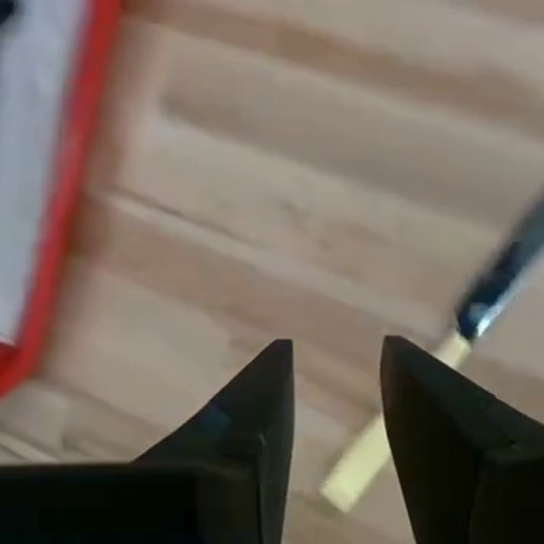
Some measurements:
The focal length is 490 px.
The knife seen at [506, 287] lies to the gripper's right.
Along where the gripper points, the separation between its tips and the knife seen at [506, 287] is 12.5 centimetres.
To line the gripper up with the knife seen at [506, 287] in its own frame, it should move 9.4 centimetres right and 3.5 centimetres down.
